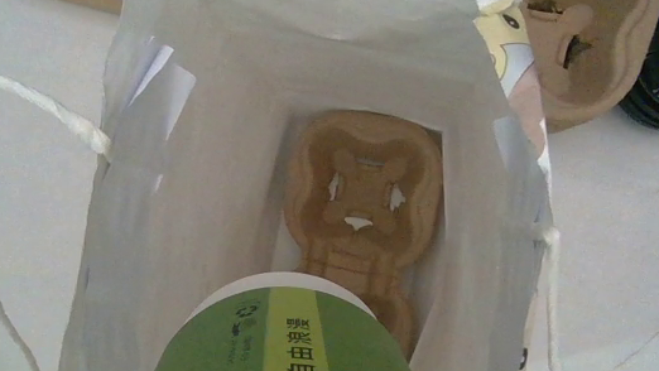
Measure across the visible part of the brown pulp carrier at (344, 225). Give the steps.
True span ≈ 10.7 cm
Endpoints: (285, 214), (432, 242)
Apparent span = √((432 − 285)² + (242 − 214)²) = 150 px
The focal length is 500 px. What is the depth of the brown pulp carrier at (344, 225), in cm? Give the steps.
Distance = focal length × true span ÷ apparent span = 500 × 10.7 ÷ 150 = 35.7 cm
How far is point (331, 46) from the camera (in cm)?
20.0
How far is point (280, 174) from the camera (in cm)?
37.6
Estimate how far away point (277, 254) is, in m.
0.398
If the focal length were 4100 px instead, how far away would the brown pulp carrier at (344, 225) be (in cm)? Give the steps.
Distance = focal length × true span ÷ apparent span = 4100 × 10.7 ÷ 150 = 292.5 cm
